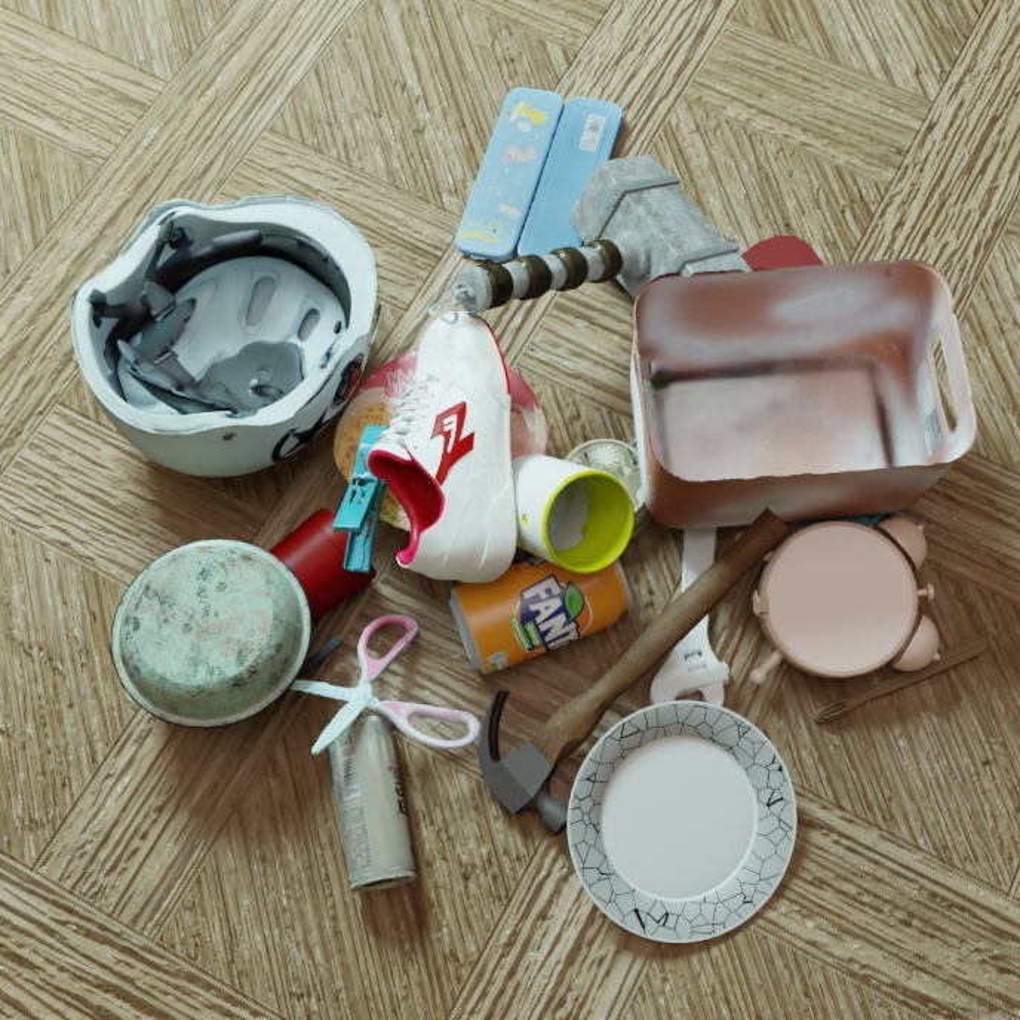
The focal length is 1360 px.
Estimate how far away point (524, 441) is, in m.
1.165
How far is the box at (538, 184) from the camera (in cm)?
135.2
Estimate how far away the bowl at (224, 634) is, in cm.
107.1
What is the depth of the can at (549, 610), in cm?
115.0
